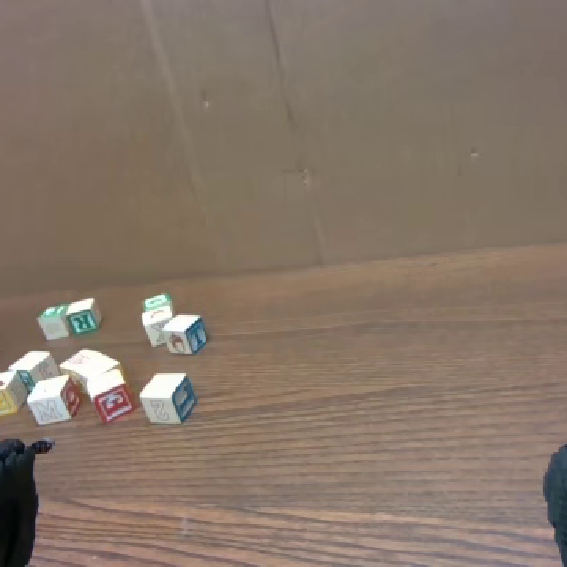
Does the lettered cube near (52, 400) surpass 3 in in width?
No

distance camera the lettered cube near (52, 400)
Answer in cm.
44.9

